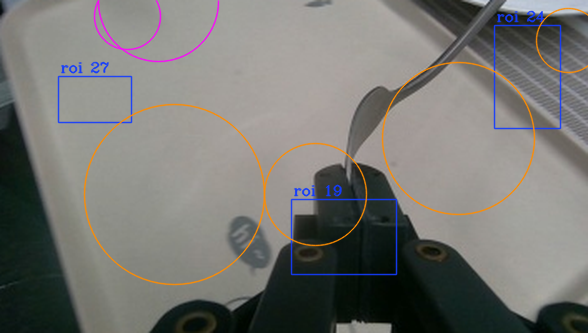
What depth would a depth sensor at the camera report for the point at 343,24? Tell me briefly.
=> Estimated at 268 millimeters.
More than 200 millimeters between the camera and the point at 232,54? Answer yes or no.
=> yes
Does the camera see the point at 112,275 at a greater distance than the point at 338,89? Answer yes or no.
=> no
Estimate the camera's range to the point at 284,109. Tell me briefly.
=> Depth: 235 millimeters.
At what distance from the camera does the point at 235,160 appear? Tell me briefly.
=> The camera is 220 millimeters from the point at 235,160.
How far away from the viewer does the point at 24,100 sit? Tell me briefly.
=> It's roughly 248 millimeters from the lens.
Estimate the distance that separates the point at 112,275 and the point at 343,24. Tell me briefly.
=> That's roughly 222 millimeters.
